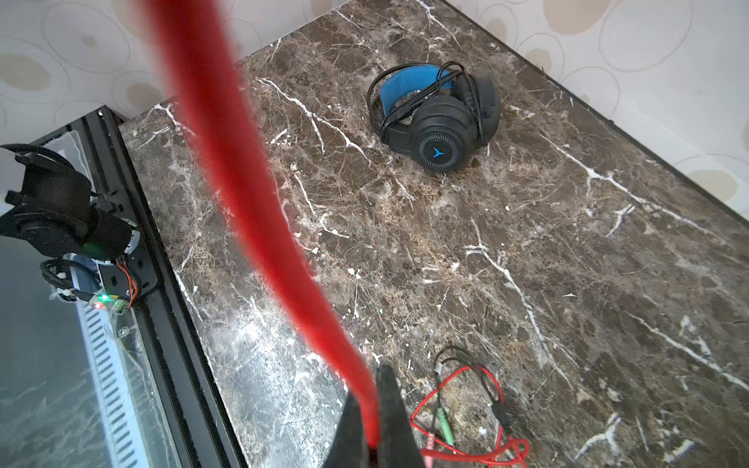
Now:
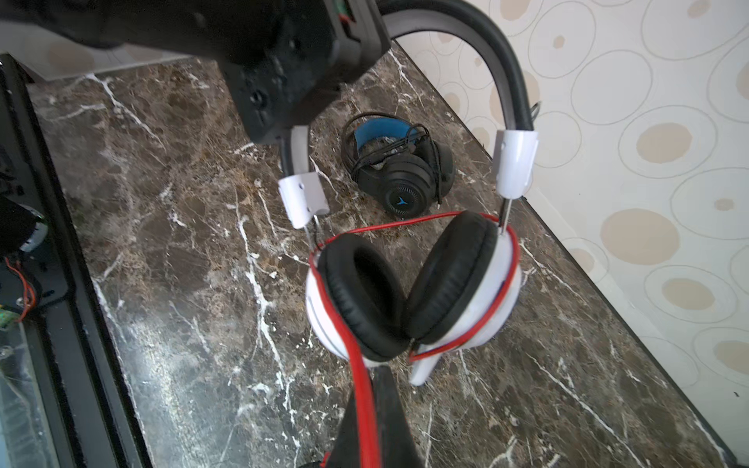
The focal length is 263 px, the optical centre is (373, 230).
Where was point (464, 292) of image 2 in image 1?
moved
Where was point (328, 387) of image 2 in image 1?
[378, 356]
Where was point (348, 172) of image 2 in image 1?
[378, 136]
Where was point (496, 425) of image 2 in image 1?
[588, 400]
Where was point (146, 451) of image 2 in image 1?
[225, 411]
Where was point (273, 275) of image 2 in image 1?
[315, 251]
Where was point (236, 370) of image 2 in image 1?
[291, 341]
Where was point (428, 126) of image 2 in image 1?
[466, 64]
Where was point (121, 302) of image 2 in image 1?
[195, 288]
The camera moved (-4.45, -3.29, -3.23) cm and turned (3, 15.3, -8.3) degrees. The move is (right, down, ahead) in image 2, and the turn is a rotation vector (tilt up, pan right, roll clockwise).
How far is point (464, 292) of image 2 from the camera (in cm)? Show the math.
In image 1: it moved, so can't triangulate
Depth: about 16.6 cm
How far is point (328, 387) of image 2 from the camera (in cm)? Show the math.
In image 1: (378, 356)
Lens distortion: small, but non-square pixels can throw off triangulation
Depth: about 34.7 cm
